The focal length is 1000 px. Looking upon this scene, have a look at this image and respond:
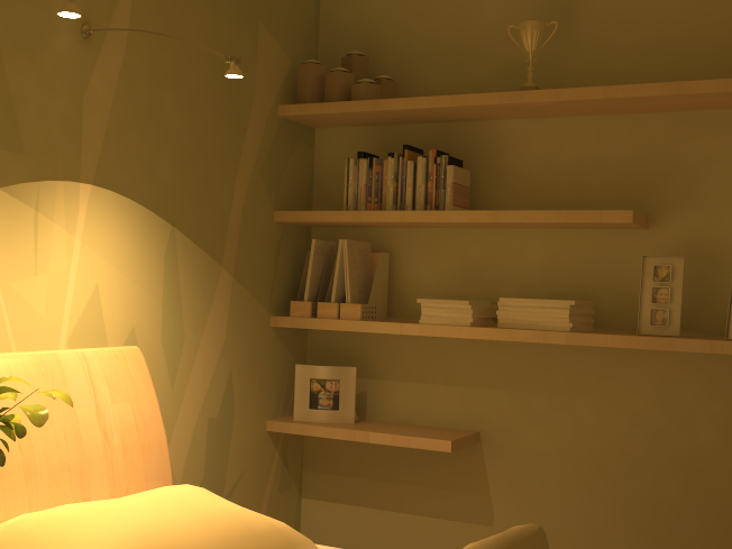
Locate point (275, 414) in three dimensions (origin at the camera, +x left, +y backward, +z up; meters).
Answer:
(0.35, -3.84, -0.55)

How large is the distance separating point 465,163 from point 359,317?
710mm

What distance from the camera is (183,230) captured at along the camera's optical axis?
327 cm

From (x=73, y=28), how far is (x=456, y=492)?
7.02ft

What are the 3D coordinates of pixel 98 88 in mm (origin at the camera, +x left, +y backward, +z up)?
(776, -2878, 539)

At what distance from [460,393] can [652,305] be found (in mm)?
814

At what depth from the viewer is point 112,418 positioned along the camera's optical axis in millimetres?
2749

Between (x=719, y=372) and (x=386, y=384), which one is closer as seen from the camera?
(x=719, y=372)

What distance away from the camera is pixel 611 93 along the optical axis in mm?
3259

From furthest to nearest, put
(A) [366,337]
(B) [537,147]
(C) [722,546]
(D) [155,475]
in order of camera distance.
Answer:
(A) [366,337]
(B) [537,147]
(C) [722,546]
(D) [155,475]

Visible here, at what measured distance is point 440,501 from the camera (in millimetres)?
3785

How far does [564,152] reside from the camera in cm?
362

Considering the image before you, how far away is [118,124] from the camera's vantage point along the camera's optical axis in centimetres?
296

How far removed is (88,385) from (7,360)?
0.28 metres

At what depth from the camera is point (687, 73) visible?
345cm

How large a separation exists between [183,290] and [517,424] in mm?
1321

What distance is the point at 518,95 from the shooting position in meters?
3.39

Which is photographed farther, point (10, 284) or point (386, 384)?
point (386, 384)

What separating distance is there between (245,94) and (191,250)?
65 centimetres

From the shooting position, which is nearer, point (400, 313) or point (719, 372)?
point (719, 372)

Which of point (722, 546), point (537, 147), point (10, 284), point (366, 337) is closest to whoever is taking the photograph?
point (10, 284)

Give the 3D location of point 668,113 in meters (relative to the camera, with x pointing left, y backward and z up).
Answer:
(-1.03, -3.47, 0.55)

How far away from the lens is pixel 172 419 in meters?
3.24
